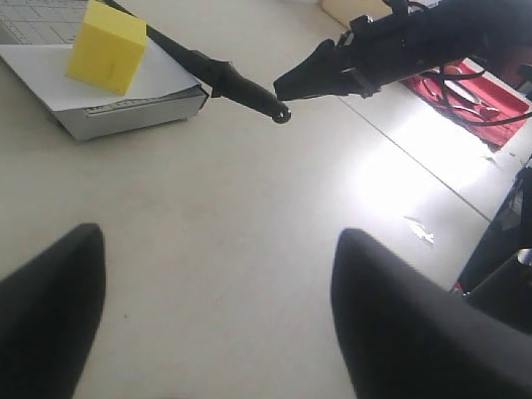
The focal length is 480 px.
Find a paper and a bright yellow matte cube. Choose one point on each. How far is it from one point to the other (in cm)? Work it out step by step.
Paper: at (39, 64), depth ≈ 46.6 cm
Bright yellow matte cube: at (109, 48), depth ≈ 45.6 cm
Gap across the image ≈ 6.9 cm
Depth gap = 46.6 − 45.6 = 1.0 cm
Total distance = √(gap across the image² + depth gap²) = √(6.9² + 1.0²) = 7.0 cm
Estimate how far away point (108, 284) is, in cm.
36.1
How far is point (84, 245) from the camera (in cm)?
10.2
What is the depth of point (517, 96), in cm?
156.9
